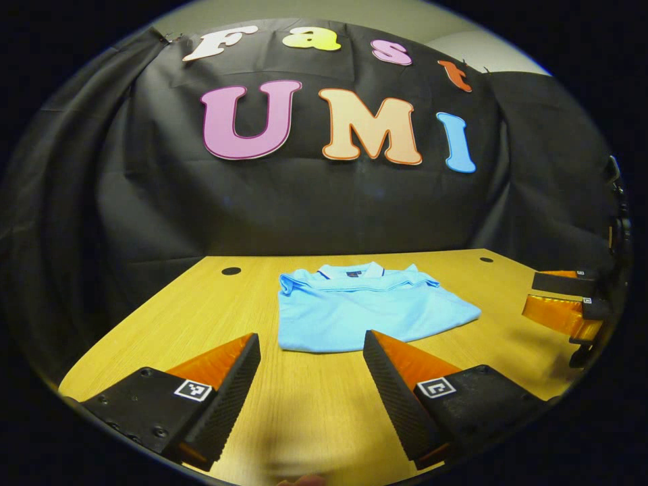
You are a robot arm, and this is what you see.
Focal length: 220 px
Prompt: What is the Euclidean distance between the table at (310, 412) and the spot at (489, 293), in m? Answer in a sentence.
Response: It comes to 0.431 meters.

Prompt: In this picture, how far from the camera is the table at (310, 412), in m? Answer in a sentence.
Response: The depth is 0.139 meters.

Prompt: Find the distance between the spot at (489, 293) and the camera. Answer in m. Tell me briefly.
Response: Somewhere near 0.355 meters.

Prompt: Checking: how far is the spot at (369, 355) from my camera right now, in m? Answer in a sentence.
Response: It's about 0.133 meters away.

Prompt: Which sits in front relative to the camera, the spot at (403, 169) or the spot at (254, 281)? Answer in a sentence.
Response: The spot at (254, 281) is nearer the lens.

Prompt: Check whether the distance from the camera to the spot at (273, 376) exceeds 0.3 meters. (yes/no)
Response: no

